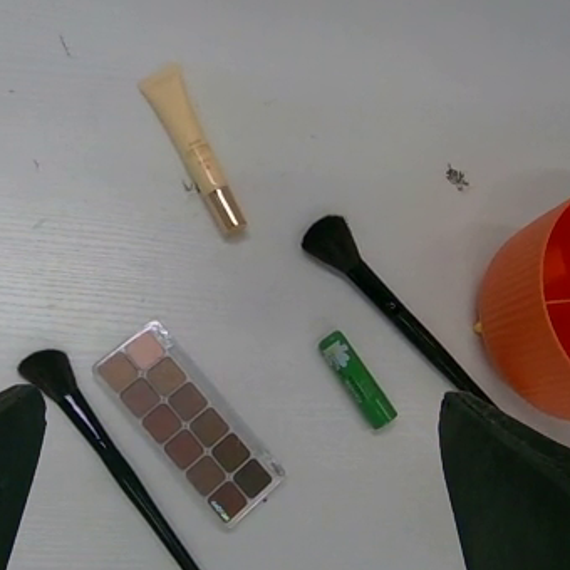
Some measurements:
Would a leftward swipe starting at the eyeshadow palette, as seen by the camera, head toward the green tube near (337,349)?
Answer: no
In a sideways sweep starting at the far right edge of the camera view, does the gripper line up with the green tube before or after its current spot?
Answer: before
With pixel x increasing to the right, is the eyeshadow palette's x-coordinate minus the image centre's x negative or positive?
Answer: negative
